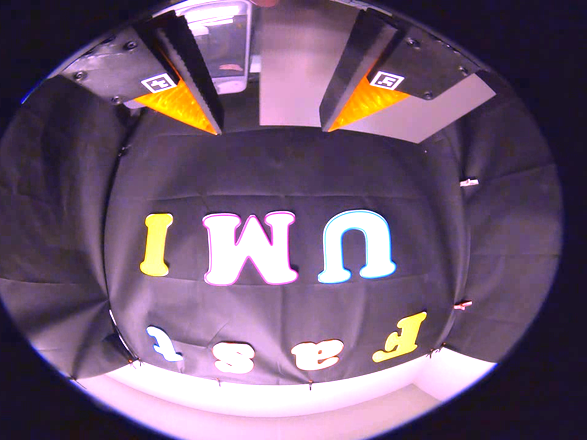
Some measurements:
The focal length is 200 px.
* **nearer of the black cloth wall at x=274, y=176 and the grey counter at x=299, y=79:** the grey counter
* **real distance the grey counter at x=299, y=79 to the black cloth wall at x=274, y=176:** 581 millimeters
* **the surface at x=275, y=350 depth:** 701 millimeters
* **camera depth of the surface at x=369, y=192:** 794 millimeters
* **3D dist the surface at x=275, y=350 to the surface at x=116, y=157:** 1356 millimeters
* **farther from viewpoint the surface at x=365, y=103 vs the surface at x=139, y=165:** the surface at x=139, y=165
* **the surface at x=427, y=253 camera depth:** 773 millimeters
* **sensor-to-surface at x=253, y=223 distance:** 761 millimeters
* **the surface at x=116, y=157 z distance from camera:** 700 millimeters
